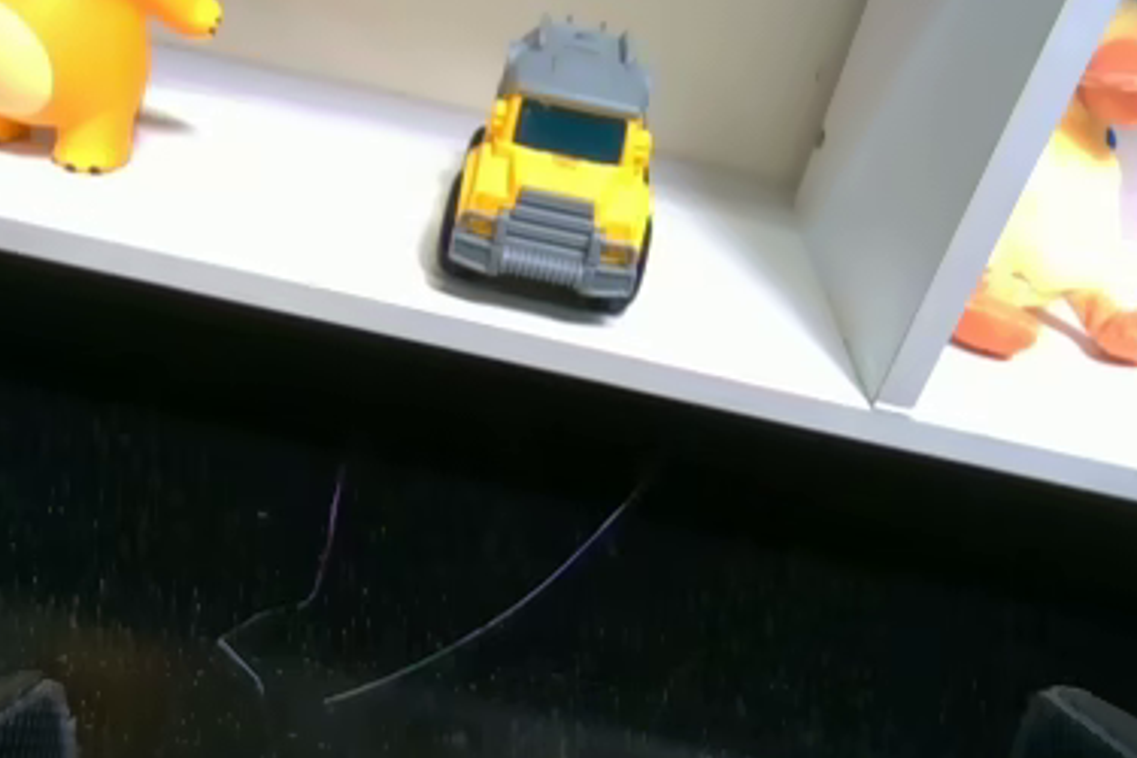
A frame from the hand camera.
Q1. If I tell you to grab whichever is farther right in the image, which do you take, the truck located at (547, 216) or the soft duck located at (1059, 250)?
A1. The soft duck.

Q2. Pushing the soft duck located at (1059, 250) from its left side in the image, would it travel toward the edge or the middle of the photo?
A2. The edge.

